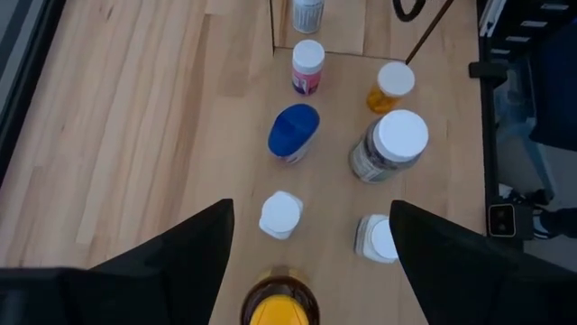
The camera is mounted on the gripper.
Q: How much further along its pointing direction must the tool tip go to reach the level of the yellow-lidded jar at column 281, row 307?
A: 0.084 meters along the approach axis.
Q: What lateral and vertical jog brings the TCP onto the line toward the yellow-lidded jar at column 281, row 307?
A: Move 0.017 meters to the left and 0.131 meters down.
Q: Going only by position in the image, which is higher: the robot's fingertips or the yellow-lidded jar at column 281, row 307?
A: In the image, the robot's fingertips appear higher than the yellow-lidded jar at column 281, row 307.
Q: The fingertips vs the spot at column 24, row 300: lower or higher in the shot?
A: In the shot, the fingertips appear higher than the spot at column 24, row 300.
